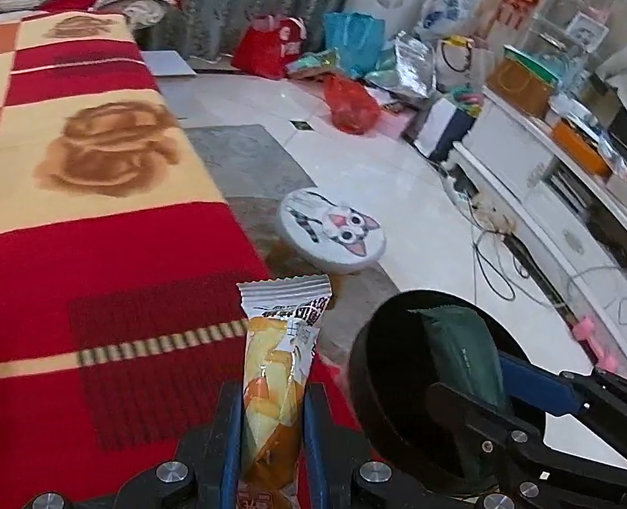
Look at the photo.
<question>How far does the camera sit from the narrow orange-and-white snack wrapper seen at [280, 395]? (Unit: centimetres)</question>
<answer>10.4 cm</answer>
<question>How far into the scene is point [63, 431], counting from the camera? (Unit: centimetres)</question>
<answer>17.9 cm</answer>
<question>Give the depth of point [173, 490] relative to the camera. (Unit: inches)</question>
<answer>2.5 in</answer>
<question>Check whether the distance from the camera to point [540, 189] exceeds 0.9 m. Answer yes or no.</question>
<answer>Yes</answer>
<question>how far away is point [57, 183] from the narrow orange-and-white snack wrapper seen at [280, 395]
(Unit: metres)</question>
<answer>0.325 m</answer>
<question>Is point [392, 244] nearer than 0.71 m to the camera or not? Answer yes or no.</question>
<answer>No</answer>
